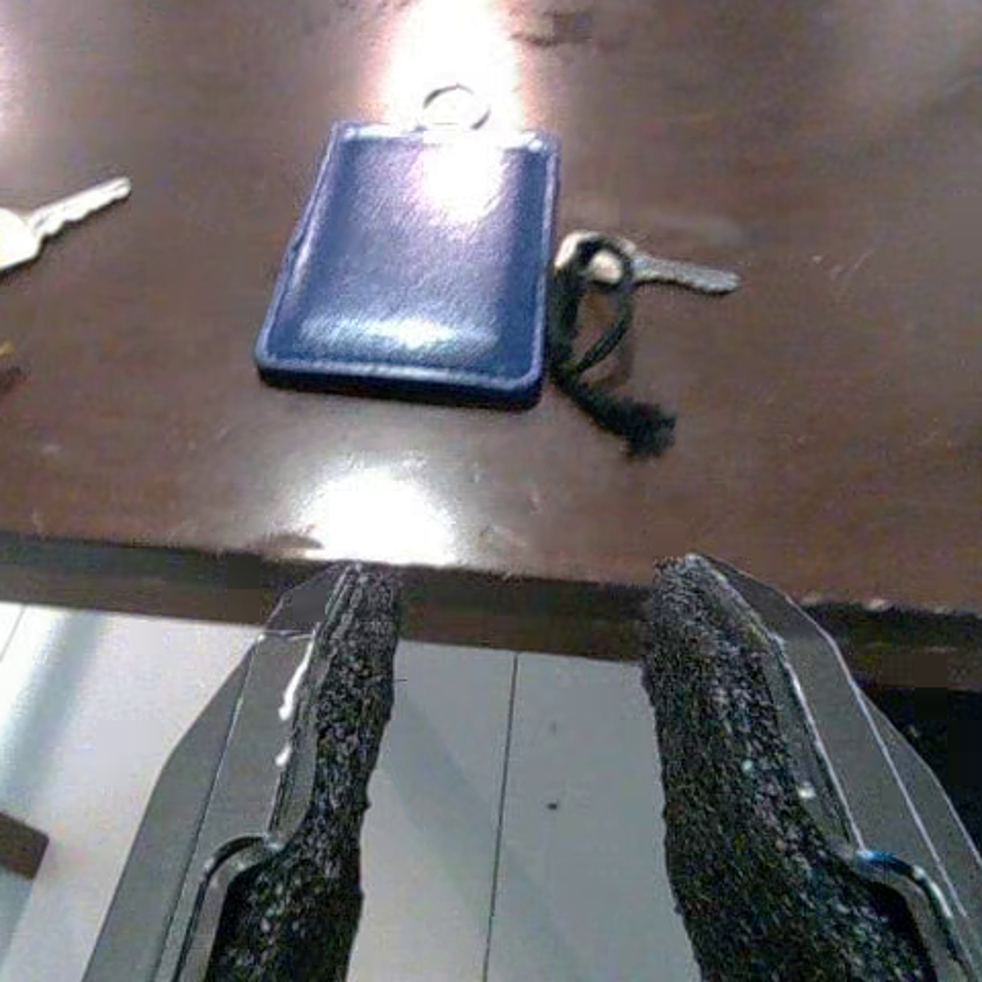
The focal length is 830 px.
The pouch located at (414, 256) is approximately 2.7 inches in width.
